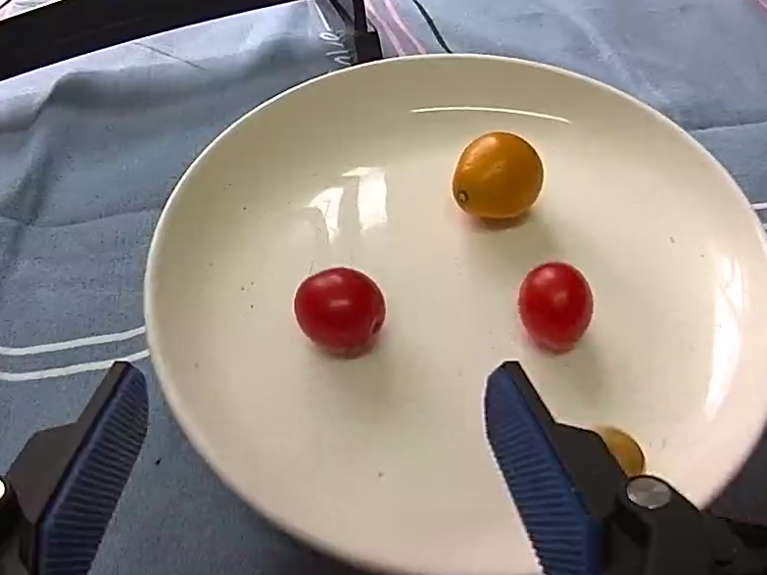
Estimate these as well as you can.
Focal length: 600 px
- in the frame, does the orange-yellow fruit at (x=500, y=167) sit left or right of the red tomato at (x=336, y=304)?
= right
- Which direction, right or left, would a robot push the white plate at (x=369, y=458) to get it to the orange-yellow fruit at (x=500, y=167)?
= right
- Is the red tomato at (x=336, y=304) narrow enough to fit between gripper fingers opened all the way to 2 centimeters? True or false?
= false
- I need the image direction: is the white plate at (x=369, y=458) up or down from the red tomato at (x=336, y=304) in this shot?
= down
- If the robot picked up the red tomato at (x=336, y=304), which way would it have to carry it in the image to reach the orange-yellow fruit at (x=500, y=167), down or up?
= up
